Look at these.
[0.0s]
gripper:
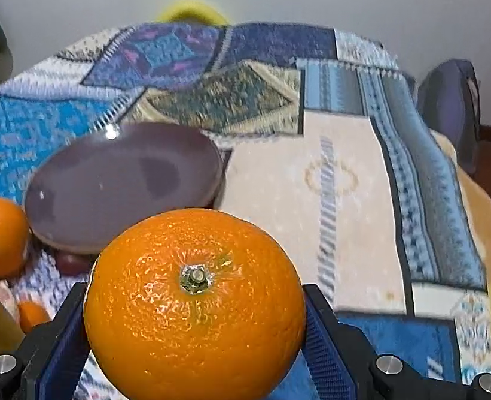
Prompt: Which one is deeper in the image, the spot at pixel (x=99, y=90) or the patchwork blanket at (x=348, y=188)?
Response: the spot at pixel (x=99, y=90)

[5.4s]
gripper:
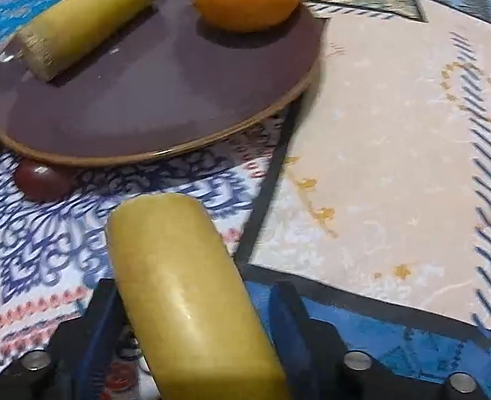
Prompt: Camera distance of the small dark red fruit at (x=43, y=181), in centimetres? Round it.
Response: 14cm

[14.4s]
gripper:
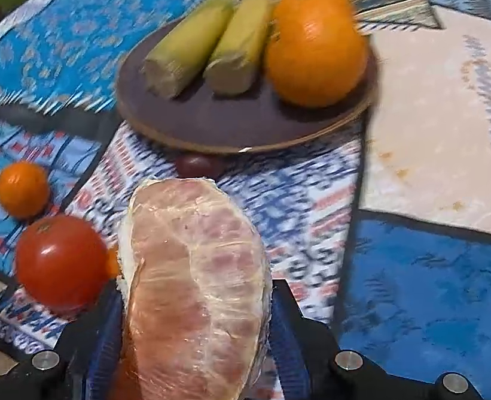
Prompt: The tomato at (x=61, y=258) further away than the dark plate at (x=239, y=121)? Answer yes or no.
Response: no

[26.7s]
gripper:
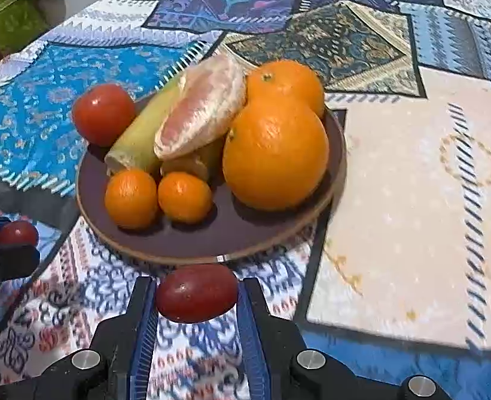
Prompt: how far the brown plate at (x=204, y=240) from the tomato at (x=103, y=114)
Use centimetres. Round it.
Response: 12cm

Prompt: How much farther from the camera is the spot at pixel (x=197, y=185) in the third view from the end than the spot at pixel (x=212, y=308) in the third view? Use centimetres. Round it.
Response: 5cm

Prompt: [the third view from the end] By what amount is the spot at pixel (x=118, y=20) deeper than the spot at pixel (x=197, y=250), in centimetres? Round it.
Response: 9cm

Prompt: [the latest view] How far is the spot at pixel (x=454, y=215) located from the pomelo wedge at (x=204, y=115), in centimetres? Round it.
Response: 18cm

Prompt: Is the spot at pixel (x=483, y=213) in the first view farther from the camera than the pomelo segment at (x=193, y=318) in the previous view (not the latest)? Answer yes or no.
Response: yes

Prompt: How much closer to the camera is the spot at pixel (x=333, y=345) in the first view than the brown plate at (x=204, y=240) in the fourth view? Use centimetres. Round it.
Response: 14cm

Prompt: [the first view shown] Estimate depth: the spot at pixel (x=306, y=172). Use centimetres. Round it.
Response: 36cm

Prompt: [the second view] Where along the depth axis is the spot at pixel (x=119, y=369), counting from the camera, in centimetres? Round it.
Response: 11cm

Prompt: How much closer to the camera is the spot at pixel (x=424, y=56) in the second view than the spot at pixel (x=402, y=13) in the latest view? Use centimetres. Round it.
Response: 20cm

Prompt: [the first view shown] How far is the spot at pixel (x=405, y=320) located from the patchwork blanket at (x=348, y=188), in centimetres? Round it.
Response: 14cm

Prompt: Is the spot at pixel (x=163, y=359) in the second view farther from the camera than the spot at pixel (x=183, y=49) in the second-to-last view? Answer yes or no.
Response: no

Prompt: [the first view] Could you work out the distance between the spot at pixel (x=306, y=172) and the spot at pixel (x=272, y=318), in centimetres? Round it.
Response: 29cm

